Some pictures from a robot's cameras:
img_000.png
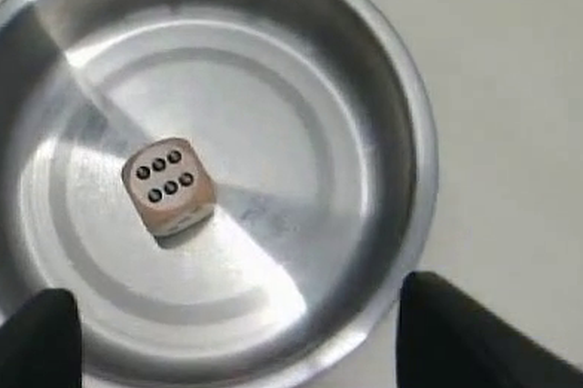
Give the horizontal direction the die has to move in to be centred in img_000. right
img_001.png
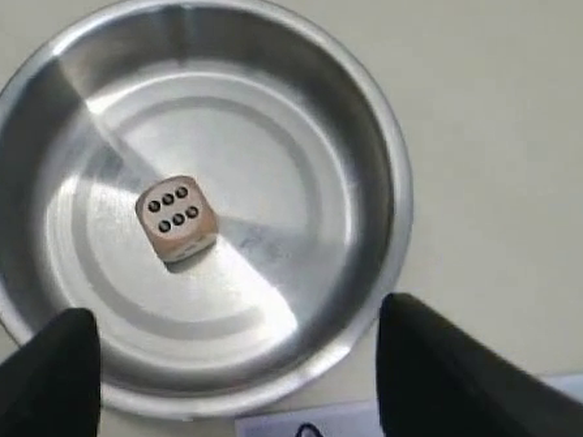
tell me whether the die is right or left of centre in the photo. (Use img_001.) left
